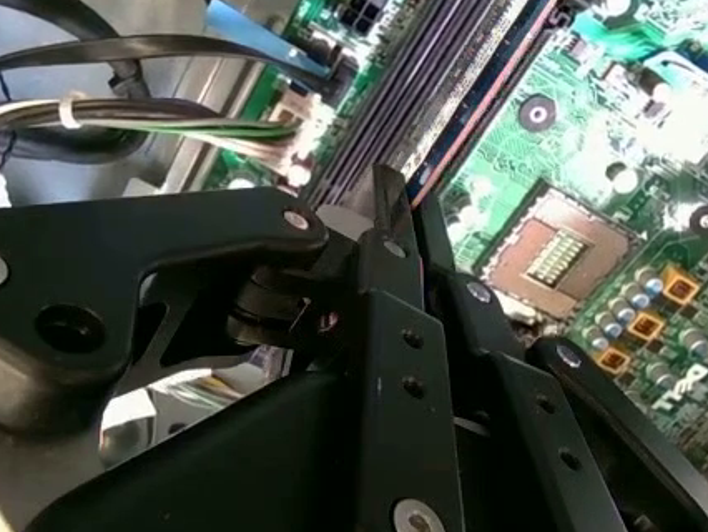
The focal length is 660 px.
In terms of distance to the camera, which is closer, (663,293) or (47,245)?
(47,245)

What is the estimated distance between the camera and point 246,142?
0.165 metres

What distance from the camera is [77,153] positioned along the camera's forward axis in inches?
8.46

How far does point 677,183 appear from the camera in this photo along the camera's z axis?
21.4 centimetres

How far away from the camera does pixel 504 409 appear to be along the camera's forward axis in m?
0.091

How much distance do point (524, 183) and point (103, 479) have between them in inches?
6.95

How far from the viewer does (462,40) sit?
183 mm

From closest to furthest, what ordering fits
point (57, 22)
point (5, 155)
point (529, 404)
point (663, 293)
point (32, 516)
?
1. point (32, 516)
2. point (529, 404)
3. point (57, 22)
4. point (5, 155)
5. point (663, 293)

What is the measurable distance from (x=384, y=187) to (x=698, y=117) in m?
0.118

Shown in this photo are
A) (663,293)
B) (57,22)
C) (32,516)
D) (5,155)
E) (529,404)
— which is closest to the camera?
(32,516)

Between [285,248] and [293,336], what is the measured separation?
0.017 meters

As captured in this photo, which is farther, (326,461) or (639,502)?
(639,502)

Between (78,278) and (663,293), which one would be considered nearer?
(78,278)

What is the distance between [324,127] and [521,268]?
86 millimetres

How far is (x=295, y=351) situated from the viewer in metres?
0.113

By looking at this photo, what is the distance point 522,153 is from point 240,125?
0.095 meters

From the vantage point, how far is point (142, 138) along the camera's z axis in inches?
8.30

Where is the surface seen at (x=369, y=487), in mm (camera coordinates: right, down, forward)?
(2, 21, 65)

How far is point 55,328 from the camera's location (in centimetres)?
7.0

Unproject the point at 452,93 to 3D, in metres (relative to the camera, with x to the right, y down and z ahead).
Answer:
(0.024, -0.042, 0.157)

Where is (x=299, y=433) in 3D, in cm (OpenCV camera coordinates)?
(-0.6, 1.9, 7.8)

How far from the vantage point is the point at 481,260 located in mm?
228

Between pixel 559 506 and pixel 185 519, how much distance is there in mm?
40
